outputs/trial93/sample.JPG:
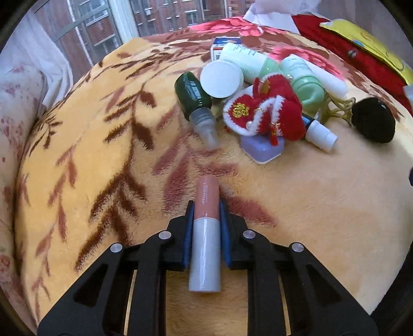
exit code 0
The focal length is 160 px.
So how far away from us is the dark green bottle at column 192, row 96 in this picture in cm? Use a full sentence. Measured from the camera, the dark green bottle at column 192, row 96 is 13.9 cm away.
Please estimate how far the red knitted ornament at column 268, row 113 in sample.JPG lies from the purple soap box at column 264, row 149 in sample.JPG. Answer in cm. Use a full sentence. The red knitted ornament at column 268, row 113 in sample.JPG and the purple soap box at column 264, row 149 in sample.JPG sit about 2.7 cm from each other.
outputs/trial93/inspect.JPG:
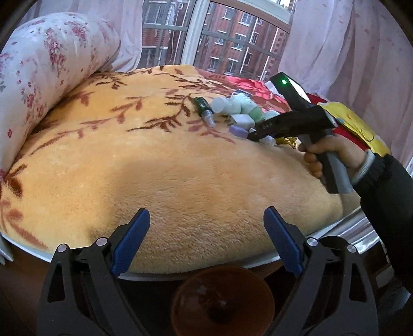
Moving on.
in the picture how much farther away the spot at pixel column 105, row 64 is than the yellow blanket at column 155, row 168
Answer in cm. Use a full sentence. From the camera, the spot at pixel column 105, row 64 is more distant than the yellow blanket at column 155, row 168 by 25.6 cm.
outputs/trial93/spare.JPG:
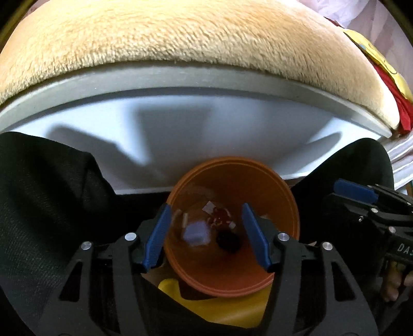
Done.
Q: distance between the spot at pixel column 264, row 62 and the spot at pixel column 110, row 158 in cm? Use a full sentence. The spot at pixel column 264, row 62 and the spot at pixel column 110, row 158 are 23.2 cm apart.
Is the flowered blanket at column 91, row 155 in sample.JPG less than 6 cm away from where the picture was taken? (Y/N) N.
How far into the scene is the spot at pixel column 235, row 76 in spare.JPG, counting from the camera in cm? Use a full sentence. The depth of the spot at pixel column 235, row 76 in spare.JPG is 9.3 cm.
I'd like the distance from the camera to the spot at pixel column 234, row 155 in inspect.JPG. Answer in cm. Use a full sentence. In camera coordinates, the spot at pixel column 234, row 155 in inspect.JPG has a depth of 20.4 cm.
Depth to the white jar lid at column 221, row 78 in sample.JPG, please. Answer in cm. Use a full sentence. From the look of it, the white jar lid at column 221, row 78 in sample.JPG is 12.3 cm from the camera.
